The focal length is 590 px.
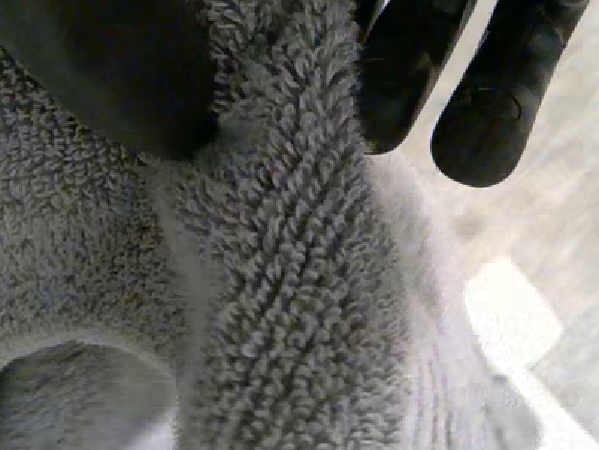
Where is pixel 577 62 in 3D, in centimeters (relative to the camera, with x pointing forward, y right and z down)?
(57.7, 27.6, -16.2)

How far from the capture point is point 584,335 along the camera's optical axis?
0.610 metres

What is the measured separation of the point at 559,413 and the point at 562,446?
6.0 centimetres

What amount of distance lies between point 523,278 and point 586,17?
272mm

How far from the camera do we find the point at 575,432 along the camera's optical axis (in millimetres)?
604

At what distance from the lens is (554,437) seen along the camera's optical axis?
563 mm

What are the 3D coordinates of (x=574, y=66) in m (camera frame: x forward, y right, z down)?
(0.579, 0.274, -0.158)

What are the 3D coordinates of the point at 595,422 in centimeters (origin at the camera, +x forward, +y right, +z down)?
(61.6, 30.2, 20.1)

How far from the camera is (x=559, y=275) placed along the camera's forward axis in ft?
2.013

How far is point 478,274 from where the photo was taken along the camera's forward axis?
0.654 m

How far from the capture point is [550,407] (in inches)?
24.11

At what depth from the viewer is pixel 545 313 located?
62.5 cm

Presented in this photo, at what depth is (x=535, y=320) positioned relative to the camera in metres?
0.632

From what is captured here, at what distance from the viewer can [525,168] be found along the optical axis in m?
0.616
